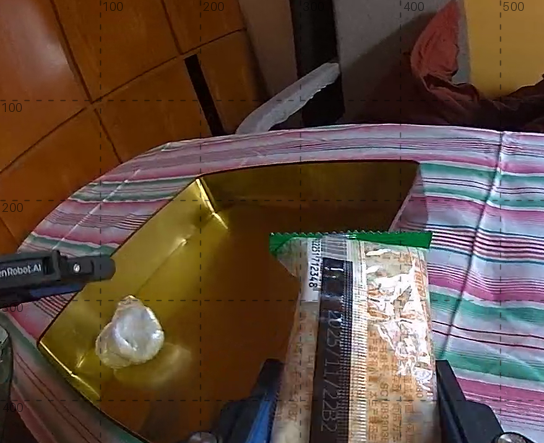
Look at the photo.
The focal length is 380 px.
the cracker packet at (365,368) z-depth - 0.092m.
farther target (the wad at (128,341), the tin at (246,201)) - The tin.
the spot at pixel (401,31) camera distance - 0.894m.
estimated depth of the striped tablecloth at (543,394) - 0.153m.
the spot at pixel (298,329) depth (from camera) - 0.106m.
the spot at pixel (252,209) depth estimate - 0.442m.
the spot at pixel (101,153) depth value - 1.012m.
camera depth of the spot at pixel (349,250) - 0.122m.
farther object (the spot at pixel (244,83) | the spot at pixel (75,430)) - The spot at pixel (244,83).
